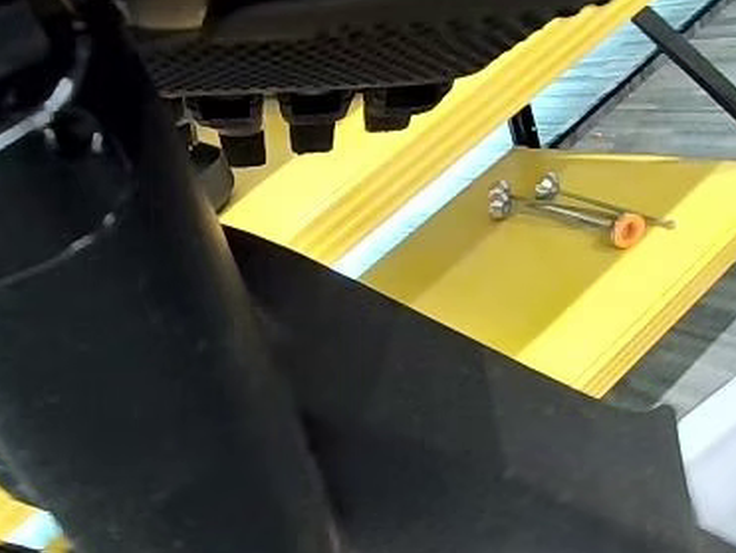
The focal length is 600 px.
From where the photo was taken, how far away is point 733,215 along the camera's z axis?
92.2 centimetres

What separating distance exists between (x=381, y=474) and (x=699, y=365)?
1.040m

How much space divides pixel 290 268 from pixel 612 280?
2.892 feet

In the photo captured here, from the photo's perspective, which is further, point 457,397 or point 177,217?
point 457,397

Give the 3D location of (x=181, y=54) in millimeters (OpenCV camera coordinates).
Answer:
(-22, -26, 68)

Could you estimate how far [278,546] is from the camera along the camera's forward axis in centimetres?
7.6

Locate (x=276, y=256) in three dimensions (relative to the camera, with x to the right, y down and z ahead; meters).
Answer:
(-0.016, -0.003, 0.101)

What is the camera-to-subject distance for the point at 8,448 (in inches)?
2.30

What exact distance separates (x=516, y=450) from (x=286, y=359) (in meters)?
0.056

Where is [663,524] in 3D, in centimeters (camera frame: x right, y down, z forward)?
(6.8, 5.8, 15.1)

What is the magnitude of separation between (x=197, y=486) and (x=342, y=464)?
0.129 feet

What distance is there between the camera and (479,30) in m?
0.064

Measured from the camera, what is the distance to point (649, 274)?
35.23 inches

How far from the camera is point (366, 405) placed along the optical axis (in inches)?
4.10

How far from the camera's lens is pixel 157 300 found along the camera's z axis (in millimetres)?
58

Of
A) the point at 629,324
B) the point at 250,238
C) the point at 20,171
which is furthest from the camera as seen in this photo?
the point at 629,324

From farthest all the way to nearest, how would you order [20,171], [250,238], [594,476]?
[594,476], [250,238], [20,171]

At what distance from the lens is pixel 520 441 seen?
12.7cm

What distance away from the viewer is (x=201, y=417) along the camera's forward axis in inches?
2.57

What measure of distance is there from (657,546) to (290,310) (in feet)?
0.364

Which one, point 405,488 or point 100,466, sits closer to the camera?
point 100,466

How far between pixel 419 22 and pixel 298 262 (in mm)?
50

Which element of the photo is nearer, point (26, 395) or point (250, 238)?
point (26, 395)
